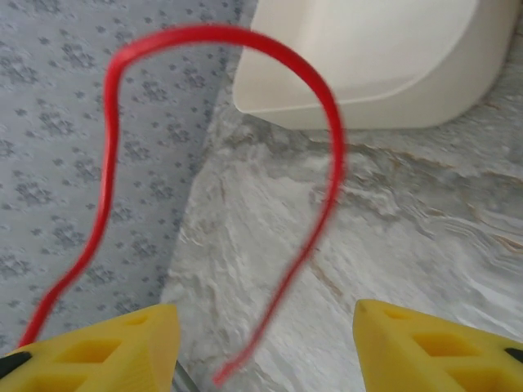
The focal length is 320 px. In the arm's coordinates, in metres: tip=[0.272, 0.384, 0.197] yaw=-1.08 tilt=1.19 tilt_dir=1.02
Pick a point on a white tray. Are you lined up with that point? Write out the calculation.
White tray: at (404, 63)
Going straight down, the gripper lands at: (497, 336)
Gap right in the picture: about 0.004 m
Gap up in the picture: about 0.224 m
Picture right, in the arm's axes = (cos(yaw), sin(yaw)) = (cos(-1.08), sin(-1.08)) = (0.471, -0.882)
Picture up, in the arm's axes = (-sin(yaw), cos(yaw)) = (0.882, 0.471)
Move = gap right * picture right + gap up * picture up = 0.004 * (0.471, -0.882) + 0.224 * (0.882, 0.471) = (0.199, 0.102) m
Goal = tip + move = (0.272, 0.384) + (0.199, 0.102) = (0.471, 0.486) m
Distance to move = sqrt(0.199^2 + 0.102^2) = 0.224 m
Lined up (within 0.02 m)? 0.224 >= 0.02, so no
